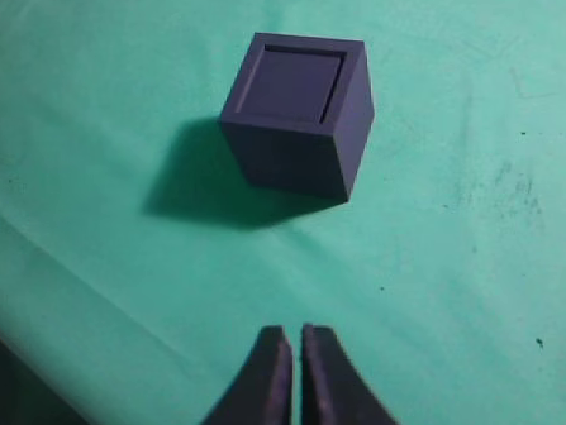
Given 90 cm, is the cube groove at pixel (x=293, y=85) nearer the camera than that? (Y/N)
Y

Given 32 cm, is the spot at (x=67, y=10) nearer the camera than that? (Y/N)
N

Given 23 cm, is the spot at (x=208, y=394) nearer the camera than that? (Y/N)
N

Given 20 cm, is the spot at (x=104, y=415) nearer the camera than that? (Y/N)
N

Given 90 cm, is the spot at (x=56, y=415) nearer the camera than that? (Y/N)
Y

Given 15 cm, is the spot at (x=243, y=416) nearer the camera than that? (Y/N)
Y

